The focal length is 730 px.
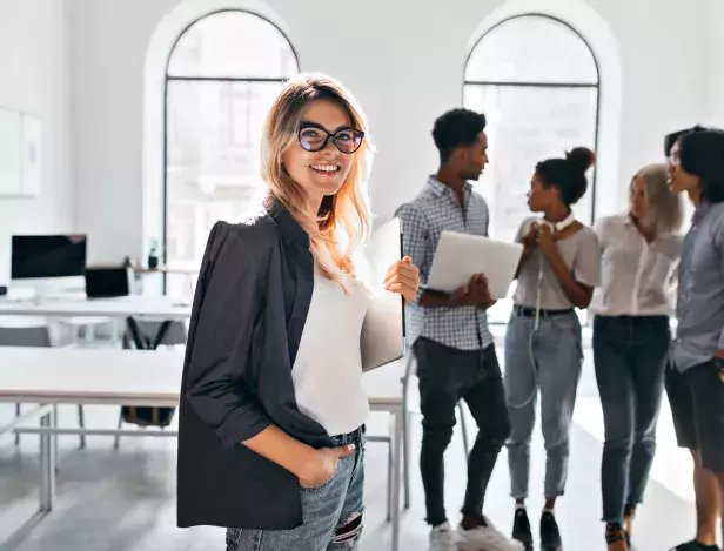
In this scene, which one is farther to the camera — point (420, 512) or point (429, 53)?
point (429, 53)

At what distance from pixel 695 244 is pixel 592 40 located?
4.38m

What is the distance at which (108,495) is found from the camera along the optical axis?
3.30 m

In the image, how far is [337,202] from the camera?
1.34m

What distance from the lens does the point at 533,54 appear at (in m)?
6.37

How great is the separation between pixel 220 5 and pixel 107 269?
108 inches

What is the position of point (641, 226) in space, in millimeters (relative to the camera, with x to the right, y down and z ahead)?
(1042, -184, 2721)

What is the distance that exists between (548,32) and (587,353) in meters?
2.82

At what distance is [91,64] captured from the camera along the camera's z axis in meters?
5.96

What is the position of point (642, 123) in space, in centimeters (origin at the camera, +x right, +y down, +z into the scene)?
(226, -122, 587)

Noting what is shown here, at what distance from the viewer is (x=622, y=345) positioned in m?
2.64

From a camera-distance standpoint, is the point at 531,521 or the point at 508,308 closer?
the point at 531,521

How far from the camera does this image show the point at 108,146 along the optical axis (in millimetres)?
6027

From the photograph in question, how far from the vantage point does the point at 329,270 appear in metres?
1.20

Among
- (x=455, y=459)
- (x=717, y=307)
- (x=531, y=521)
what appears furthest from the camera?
(x=455, y=459)

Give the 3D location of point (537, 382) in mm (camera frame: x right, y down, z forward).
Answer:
(664, 404, 2756)

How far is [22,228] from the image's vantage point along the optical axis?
5223mm

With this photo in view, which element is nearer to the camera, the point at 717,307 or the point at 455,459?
the point at 717,307

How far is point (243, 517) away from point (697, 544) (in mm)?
2160

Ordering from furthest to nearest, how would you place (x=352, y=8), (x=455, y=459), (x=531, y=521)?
(x=352, y=8), (x=455, y=459), (x=531, y=521)

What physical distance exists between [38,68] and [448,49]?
313 cm

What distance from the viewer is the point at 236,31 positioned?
6.43 m

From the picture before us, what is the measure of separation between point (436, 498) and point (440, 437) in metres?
0.23
